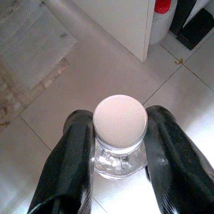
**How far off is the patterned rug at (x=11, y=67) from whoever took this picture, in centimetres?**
Roughly 77.7 cm

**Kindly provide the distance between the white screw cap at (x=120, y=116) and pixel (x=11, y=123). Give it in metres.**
Roughly 0.806 m

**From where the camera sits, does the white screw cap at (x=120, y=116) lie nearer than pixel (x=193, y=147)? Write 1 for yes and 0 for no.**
0

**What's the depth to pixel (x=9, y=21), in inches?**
Roughly 30.9 in

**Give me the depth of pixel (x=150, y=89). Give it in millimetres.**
Roughly 664 mm

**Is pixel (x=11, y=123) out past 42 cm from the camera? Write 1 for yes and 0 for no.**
1

